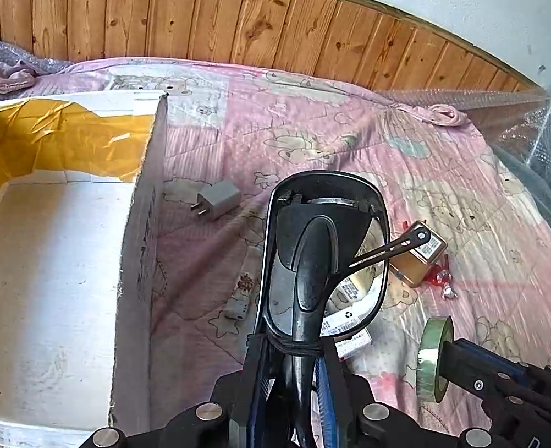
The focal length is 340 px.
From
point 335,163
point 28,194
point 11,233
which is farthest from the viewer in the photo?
point 335,163

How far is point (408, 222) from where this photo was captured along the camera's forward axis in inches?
17.53

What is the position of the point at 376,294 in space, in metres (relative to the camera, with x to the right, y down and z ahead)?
(0.040, 0.028, 0.127)

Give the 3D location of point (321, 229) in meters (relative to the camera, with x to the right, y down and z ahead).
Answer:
(0.017, 0.002, 0.122)

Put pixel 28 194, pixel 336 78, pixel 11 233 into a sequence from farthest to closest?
pixel 336 78 → pixel 28 194 → pixel 11 233

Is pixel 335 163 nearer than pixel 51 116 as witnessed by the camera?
No

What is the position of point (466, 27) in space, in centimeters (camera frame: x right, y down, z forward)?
(43.8, -48.1, 60.7)

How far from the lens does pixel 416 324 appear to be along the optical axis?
0.326 metres

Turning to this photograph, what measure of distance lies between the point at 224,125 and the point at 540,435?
0.525m

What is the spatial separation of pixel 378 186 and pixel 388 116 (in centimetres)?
28.6

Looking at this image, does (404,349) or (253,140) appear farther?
(253,140)

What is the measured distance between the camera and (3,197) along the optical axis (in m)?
0.318

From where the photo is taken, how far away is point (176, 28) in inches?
23.12

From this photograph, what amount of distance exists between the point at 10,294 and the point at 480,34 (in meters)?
0.991

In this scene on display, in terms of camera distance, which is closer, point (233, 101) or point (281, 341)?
point (281, 341)

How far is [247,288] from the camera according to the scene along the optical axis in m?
0.309

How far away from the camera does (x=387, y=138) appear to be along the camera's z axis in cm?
61.2

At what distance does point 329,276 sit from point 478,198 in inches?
22.46

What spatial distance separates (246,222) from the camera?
0.372 meters

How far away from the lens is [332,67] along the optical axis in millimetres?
690

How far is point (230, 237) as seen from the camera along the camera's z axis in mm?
349

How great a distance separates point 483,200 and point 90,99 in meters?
0.642

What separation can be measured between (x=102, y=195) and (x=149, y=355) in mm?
207
